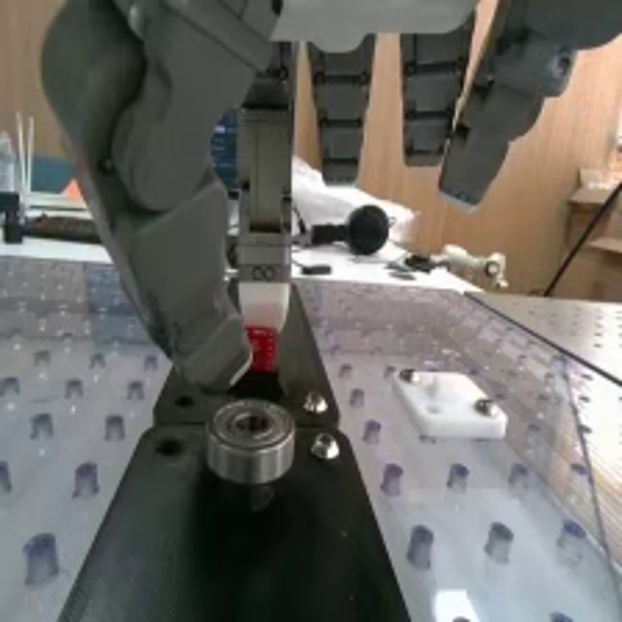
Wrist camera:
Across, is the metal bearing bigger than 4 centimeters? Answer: no
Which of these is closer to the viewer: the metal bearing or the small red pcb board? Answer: The metal bearing is closest.
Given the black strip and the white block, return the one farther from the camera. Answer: The white block is further.
